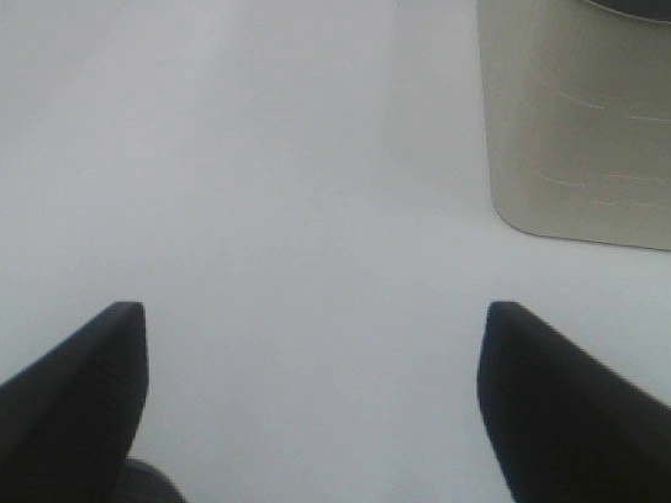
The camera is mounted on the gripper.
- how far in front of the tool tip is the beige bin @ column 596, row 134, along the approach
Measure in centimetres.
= 23.4
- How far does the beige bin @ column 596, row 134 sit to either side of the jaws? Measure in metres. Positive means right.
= 0.165
